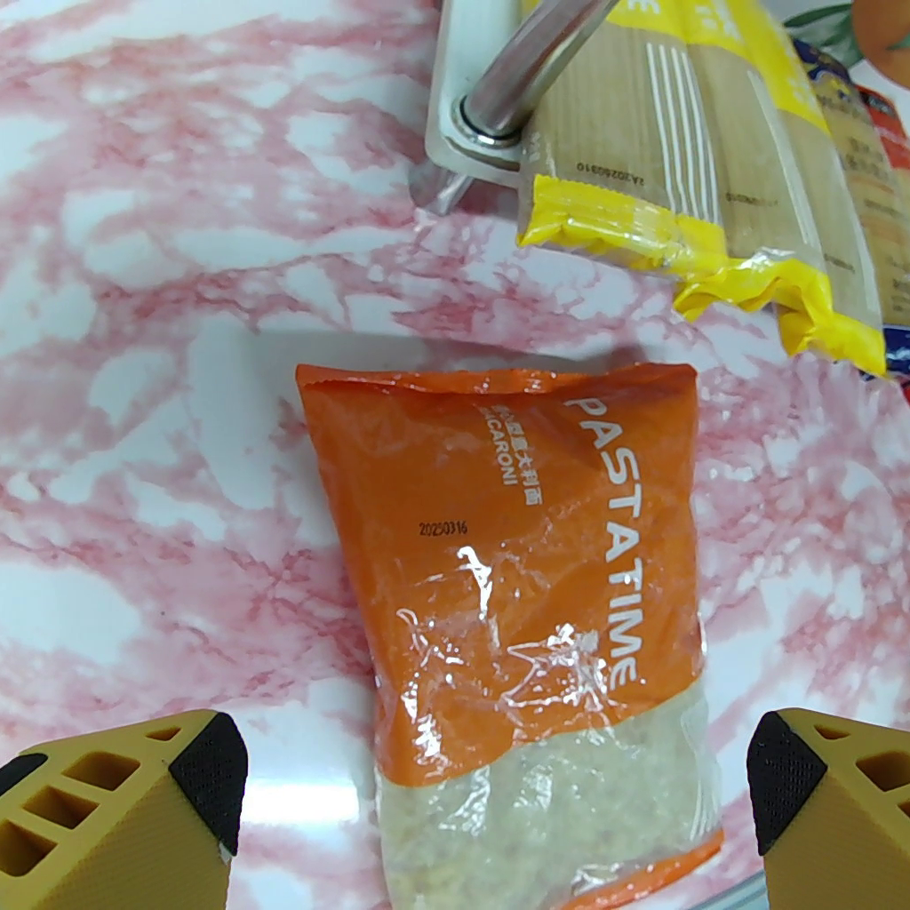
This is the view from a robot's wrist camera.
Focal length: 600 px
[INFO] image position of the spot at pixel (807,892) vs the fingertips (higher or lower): lower
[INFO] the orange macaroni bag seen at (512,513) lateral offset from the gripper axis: 16 mm to the right
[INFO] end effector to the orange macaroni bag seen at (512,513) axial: 111 mm
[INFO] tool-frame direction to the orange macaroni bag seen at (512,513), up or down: down
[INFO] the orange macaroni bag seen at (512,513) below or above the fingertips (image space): above
